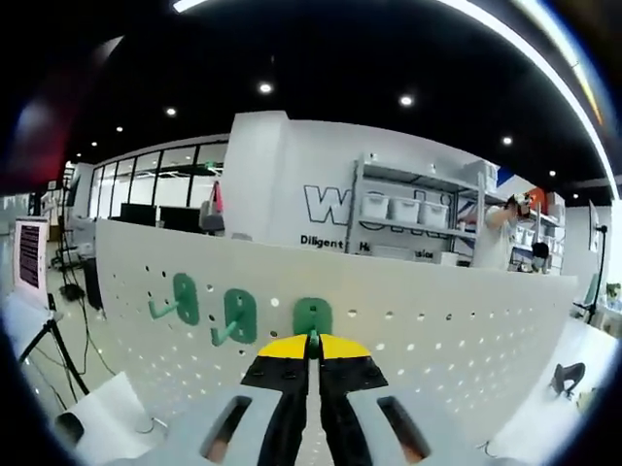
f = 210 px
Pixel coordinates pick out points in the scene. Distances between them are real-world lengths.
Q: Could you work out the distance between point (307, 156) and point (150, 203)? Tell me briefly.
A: As the crow flies, point (307, 156) to point (150, 203) is 340 cm.
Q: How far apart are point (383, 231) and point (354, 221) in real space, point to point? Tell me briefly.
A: The distance from point (383, 231) to point (354, 221) is 71 cm.
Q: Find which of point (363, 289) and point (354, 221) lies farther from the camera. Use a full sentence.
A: Between point (363, 289) and point (354, 221), the one lying at greater depth is point (354, 221).
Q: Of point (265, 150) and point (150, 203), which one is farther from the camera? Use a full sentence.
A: Comparing point (265, 150) and point (150, 203), the more distant object is point (150, 203).
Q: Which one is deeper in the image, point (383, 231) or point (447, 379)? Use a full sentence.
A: Of point (447, 379) and point (383, 231), the one with the larger depth is point (383, 231).
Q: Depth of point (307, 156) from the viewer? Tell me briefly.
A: Looking through the camera, point (307, 156) is about 248 cm away.
